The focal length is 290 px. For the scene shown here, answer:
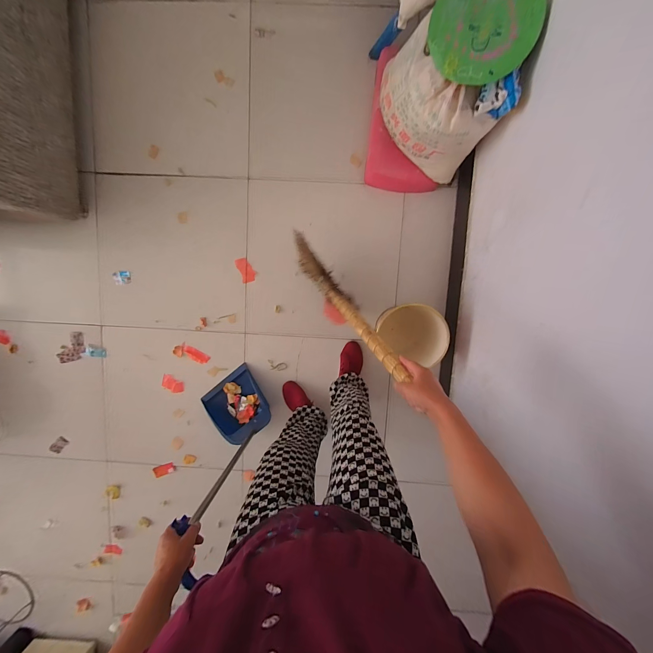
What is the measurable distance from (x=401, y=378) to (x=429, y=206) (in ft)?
2.74

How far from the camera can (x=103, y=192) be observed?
1.19 m

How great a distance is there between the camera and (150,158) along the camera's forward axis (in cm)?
115.6

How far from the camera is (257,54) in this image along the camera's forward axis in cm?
110.3

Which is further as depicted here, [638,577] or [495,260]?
[495,260]

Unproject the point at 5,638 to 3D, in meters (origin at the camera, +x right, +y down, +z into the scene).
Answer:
(-1.510, 1.468, 1.358)

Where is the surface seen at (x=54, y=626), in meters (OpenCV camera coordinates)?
(-1.340, 1.480, 1.426)

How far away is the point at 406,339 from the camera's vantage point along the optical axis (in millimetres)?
1166

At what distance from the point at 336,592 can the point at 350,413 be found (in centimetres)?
54.6

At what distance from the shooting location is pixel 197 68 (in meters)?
1.10

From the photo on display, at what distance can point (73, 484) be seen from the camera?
4.404 ft

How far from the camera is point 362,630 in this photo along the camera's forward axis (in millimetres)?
203

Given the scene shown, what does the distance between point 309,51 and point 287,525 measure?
4.892 ft

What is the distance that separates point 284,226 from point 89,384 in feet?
4.74

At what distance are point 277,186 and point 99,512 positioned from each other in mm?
1640

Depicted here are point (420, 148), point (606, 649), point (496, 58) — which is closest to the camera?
point (606, 649)

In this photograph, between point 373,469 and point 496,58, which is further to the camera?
point 496,58

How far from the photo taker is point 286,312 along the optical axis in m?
1.20

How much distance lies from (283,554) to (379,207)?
1.13 meters

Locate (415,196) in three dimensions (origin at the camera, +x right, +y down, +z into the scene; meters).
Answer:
(0.349, -0.508, 1.130)

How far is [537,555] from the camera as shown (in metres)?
0.29

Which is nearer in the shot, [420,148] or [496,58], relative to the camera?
[496,58]

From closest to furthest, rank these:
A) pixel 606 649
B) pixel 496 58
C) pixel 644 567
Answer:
pixel 606 649 → pixel 644 567 → pixel 496 58
